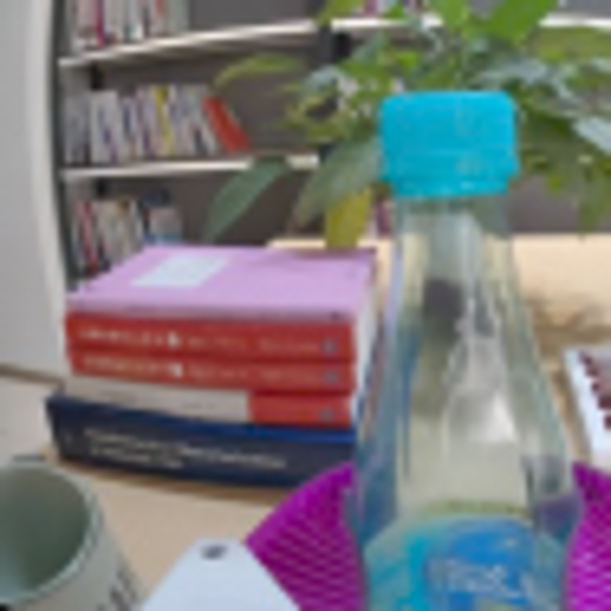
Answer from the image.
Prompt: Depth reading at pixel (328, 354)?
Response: approximately 32 cm

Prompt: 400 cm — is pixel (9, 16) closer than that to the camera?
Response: yes

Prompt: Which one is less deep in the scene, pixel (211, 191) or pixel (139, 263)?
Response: pixel (139, 263)

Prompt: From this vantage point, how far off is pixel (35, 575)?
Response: approximately 24 cm

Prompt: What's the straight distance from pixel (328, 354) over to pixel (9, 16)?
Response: approximately 211 cm

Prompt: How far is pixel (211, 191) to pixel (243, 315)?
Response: approximately 189 cm

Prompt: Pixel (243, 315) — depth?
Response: approximately 33 cm

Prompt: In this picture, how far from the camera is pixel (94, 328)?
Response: approximately 36 cm

